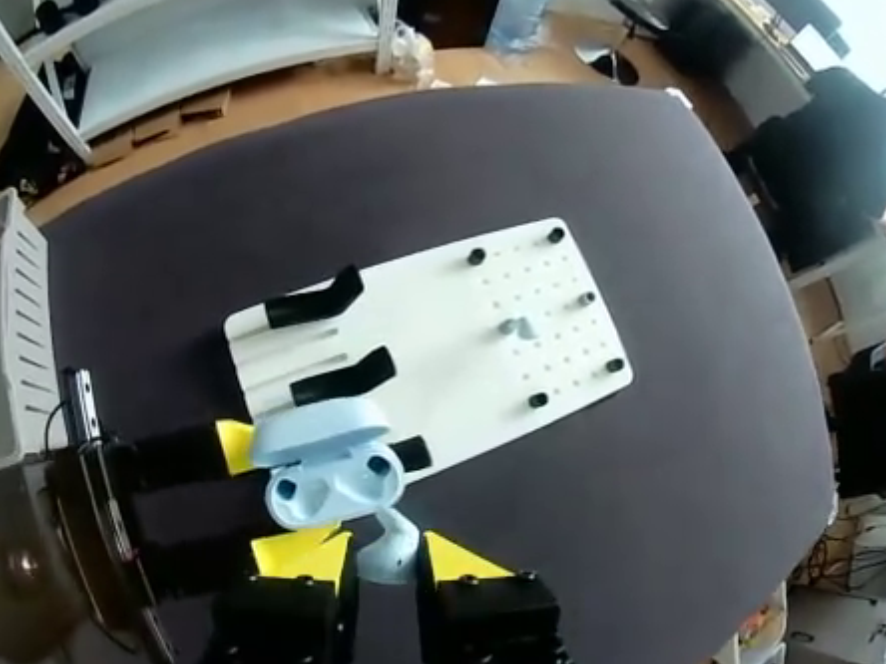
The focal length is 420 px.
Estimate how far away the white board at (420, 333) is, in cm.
31.6
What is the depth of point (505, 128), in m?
0.356
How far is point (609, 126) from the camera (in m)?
0.377
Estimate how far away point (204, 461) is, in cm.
14.2
